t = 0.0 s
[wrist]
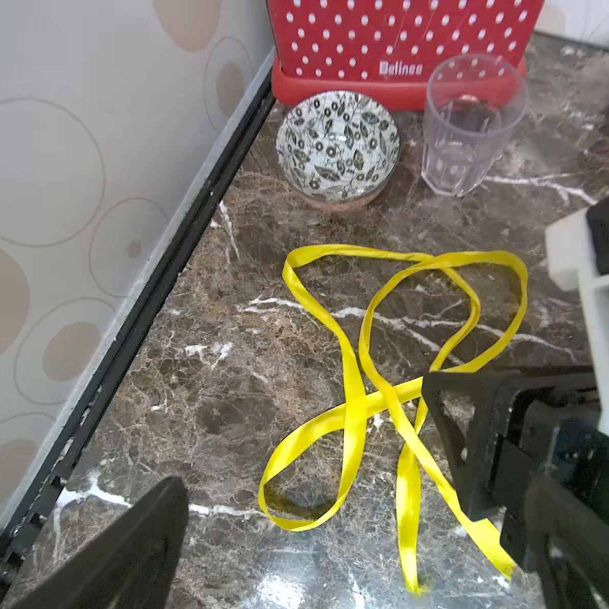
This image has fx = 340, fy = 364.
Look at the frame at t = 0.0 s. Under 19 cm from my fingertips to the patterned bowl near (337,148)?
No.
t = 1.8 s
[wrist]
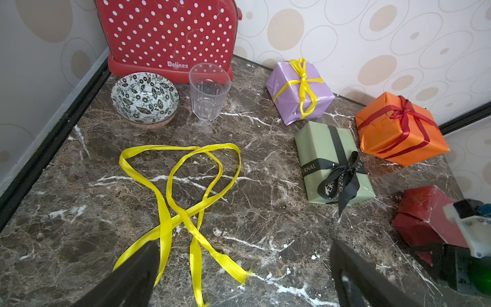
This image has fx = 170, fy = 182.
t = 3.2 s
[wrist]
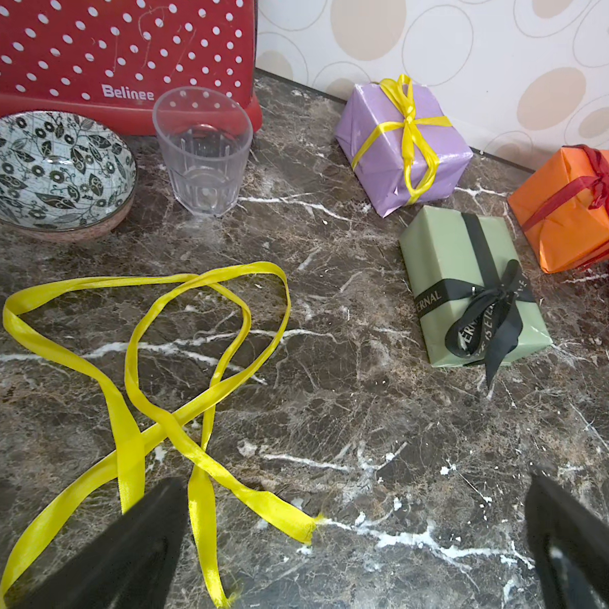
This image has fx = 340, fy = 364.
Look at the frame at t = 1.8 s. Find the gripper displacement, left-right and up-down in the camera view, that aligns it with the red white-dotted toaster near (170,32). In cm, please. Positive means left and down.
(13.7, -13.3)
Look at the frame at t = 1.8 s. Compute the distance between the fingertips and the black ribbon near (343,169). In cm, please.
34.1
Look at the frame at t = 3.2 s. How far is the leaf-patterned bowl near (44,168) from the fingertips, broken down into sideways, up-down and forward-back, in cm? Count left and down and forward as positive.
(28.4, -5.1, 27.0)
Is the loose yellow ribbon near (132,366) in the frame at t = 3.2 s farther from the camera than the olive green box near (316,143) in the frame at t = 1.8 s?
No.
